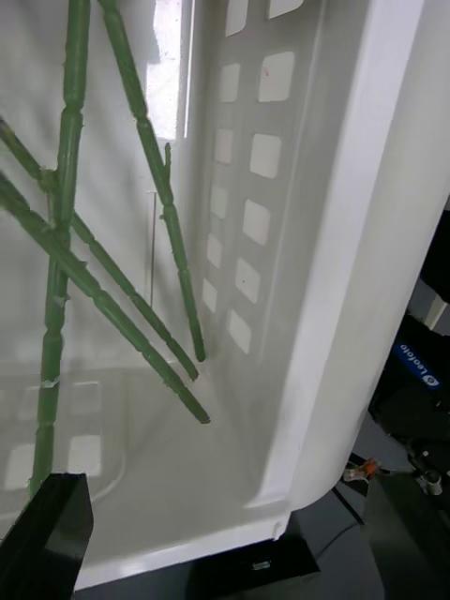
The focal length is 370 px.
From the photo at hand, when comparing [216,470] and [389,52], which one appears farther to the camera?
[216,470]

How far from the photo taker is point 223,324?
184mm

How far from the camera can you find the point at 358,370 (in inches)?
12.70

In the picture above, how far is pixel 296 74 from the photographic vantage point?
4.46 inches

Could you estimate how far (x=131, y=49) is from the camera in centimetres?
16.0

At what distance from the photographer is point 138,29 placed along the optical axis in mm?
157

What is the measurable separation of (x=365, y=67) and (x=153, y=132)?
11.0cm

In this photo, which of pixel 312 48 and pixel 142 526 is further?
pixel 142 526

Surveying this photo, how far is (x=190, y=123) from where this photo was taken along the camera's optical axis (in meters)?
0.18

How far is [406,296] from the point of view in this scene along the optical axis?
30.2cm

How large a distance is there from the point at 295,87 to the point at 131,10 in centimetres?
9.1

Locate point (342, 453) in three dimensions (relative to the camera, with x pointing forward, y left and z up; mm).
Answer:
(375, -125, -156)

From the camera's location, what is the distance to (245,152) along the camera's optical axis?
5.89 inches

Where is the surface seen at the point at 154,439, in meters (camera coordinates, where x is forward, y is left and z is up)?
(0.188, 0.034, -0.071)

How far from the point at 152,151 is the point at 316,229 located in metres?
0.10

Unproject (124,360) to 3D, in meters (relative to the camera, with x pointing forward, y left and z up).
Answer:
(0.225, 0.059, -0.036)

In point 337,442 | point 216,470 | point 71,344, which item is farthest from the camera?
point 337,442

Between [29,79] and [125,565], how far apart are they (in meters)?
0.20

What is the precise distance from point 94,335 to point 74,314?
0.02m

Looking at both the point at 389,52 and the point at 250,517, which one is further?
the point at 250,517

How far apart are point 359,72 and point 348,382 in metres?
0.28

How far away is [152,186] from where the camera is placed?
18.7 cm

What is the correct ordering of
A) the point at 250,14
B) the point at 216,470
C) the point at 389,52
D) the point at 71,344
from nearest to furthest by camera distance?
the point at 389,52
the point at 250,14
the point at 216,470
the point at 71,344
